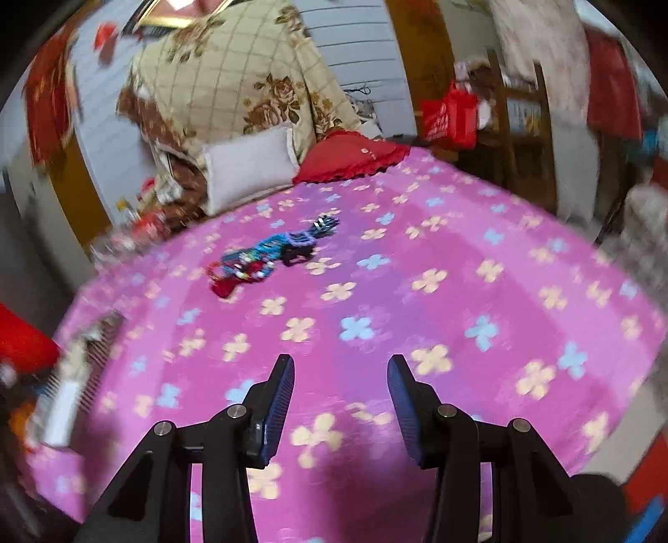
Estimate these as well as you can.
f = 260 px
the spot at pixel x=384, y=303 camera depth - 30.0 cm
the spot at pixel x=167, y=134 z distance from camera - 75.5 cm
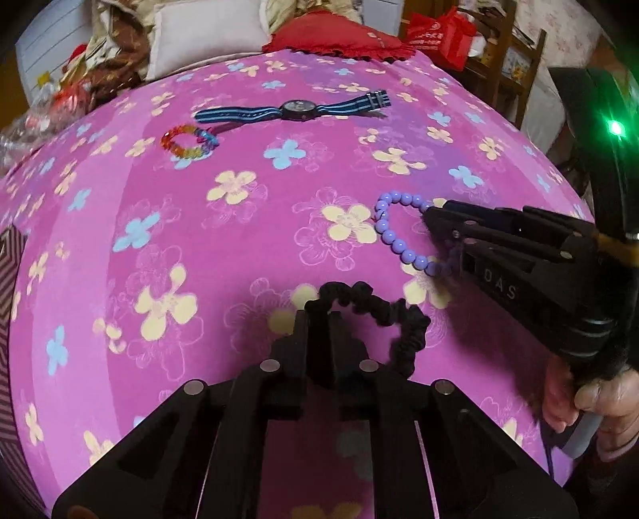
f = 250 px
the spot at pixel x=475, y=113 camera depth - 33.5 cm
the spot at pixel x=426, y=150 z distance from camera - 22.9 cm
